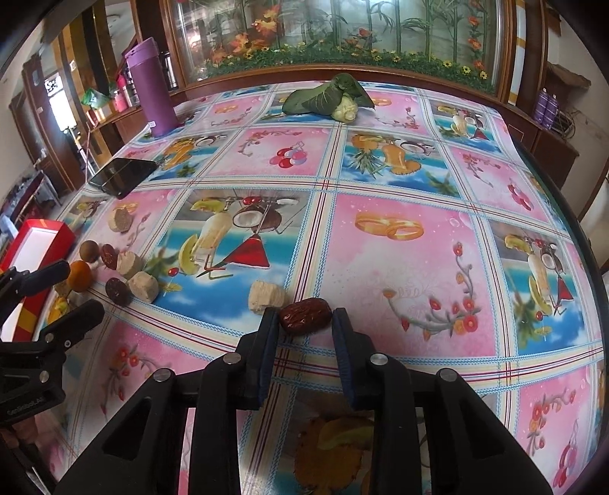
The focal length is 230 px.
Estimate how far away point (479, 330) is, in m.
0.112
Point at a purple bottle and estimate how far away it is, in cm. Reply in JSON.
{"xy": [159, 124], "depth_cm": 35.4}
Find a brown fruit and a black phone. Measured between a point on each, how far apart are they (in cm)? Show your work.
Brown fruit: pixel (309, 315), depth ≈ 11.9 cm
Black phone: pixel (119, 176), depth ≈ 26.2 cm
Offset in the image plane ≈ 32.3 cm
Depth offset = 26.2 − 11.9 = 14.3 cm
Distance = √(offset in the image plane² + depth offset²) = √(32.3² + 14.3²) = 35.3 cm
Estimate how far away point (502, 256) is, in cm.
14.2
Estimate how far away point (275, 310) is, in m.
0.117
